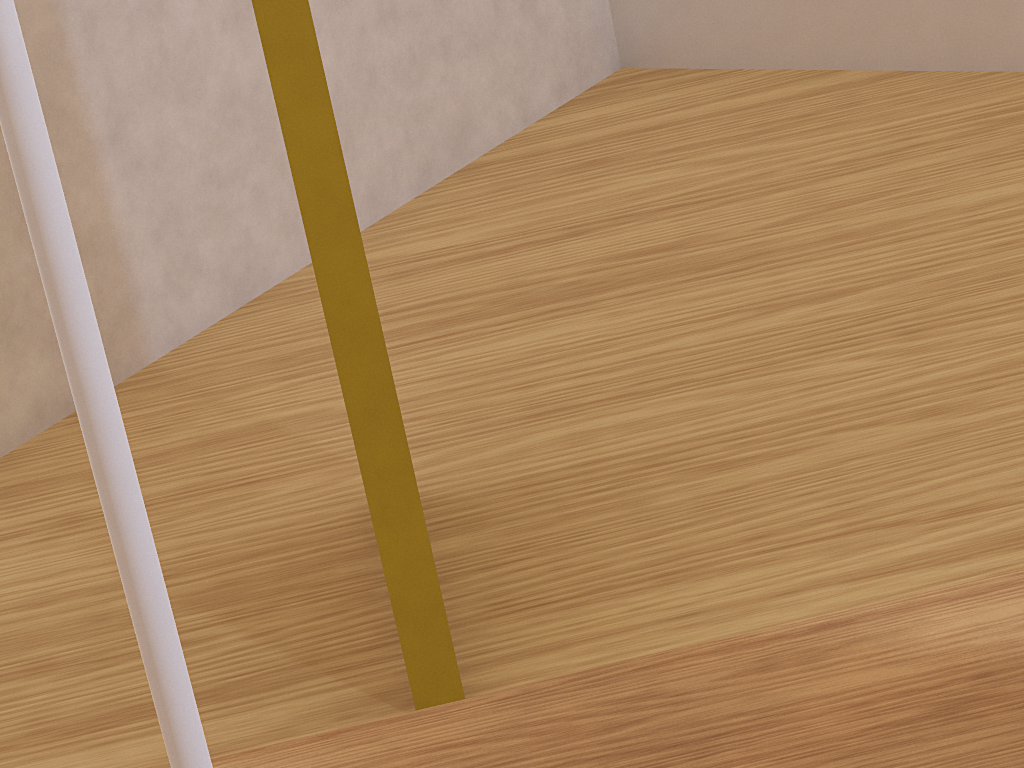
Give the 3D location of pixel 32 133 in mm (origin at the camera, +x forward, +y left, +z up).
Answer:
(663, 99, 52)

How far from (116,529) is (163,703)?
1.70 inches

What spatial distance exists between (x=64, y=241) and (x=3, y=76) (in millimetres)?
38

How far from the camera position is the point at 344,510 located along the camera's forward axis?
11.353ft

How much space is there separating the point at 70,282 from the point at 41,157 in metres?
0.028

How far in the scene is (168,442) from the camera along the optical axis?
374.7 cm

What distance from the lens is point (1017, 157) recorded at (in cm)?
409.1

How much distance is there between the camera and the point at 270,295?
163.73 inches

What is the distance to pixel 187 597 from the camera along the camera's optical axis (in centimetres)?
332.9

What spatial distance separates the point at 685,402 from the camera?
11.663 ft

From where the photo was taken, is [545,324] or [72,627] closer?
[72,627]

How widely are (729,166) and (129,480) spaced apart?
3621mm

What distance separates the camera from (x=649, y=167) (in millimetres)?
4343

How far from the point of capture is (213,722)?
10.009 feet

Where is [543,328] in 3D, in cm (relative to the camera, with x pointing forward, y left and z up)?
(385.4, -3.8, 6.7)

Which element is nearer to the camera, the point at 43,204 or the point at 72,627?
the point at 43,204

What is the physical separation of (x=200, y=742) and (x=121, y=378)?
3.276m

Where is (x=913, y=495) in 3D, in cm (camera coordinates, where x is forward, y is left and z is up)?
(321.6, -40.3, -11.2)

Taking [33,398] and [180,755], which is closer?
[180,755]

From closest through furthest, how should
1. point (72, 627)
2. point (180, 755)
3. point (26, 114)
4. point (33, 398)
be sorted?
point (26, 114), point (180, 755), point (72, 627), point (33, 398)

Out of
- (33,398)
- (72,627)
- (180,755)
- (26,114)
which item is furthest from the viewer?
(33,398)

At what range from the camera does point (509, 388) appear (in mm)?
3696

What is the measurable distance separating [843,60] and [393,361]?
104.5cm
